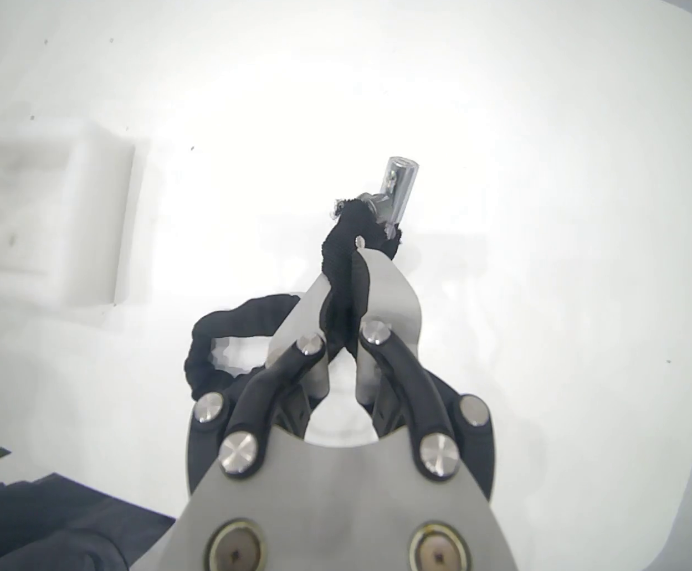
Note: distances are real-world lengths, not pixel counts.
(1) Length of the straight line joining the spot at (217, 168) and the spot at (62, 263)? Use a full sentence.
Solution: The spot at (217, 168) and the spot at (62, 263) are 14.7 centimeters apart.
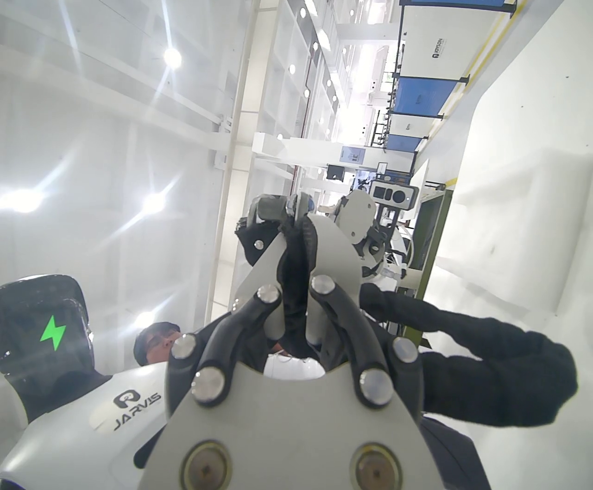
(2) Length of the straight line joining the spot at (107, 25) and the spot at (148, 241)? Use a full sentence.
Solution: The spot at (107, 25) and the spot at (148, 241) are 285.8 centimeters apart.
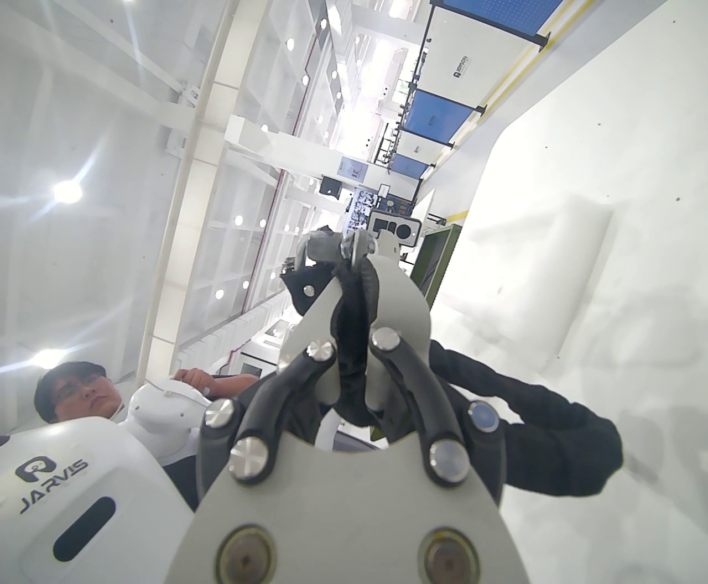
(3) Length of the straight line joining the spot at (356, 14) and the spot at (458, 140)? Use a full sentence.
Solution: The spot at (356, 14) and the spot at (458, 140) are 358.9 centimeters apart.
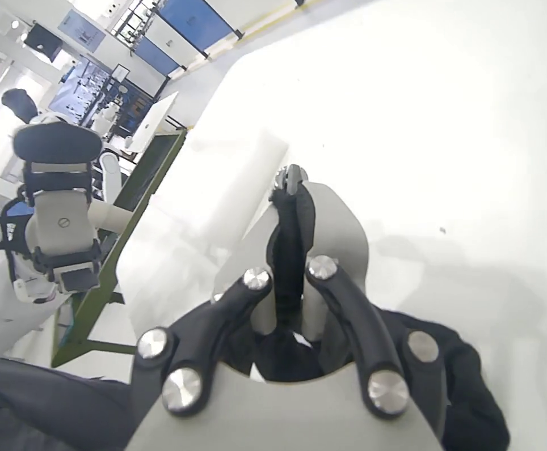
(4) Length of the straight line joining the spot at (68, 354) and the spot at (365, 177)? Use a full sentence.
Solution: The spot at (68, 354) and the spot at (365, 177) are 86.6 centimeters apart.
